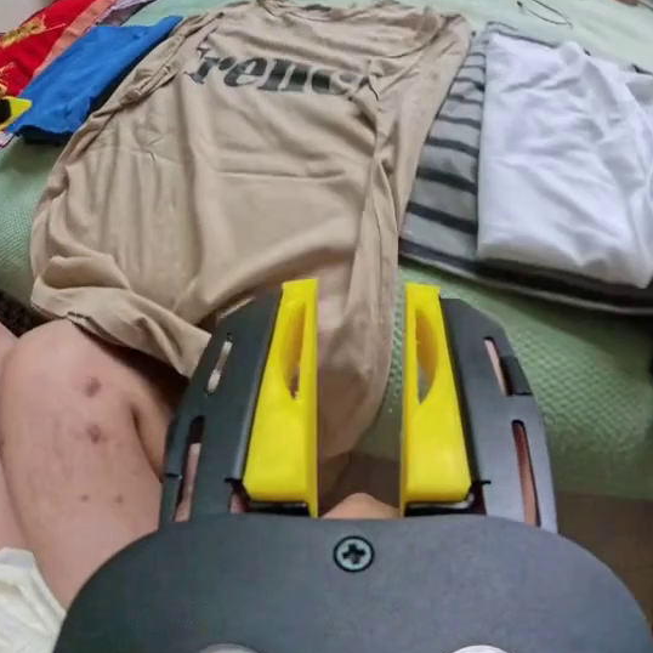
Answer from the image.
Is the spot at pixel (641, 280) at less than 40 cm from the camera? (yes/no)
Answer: Yes
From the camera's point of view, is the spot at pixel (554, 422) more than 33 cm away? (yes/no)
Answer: No
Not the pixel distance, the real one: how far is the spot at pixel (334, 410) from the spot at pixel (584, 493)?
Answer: 24.9 cm
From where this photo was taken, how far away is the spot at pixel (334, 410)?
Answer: 25.2 cm
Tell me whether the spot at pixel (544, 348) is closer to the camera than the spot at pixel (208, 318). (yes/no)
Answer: Yes
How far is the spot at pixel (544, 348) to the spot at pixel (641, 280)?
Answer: 9.2 cm
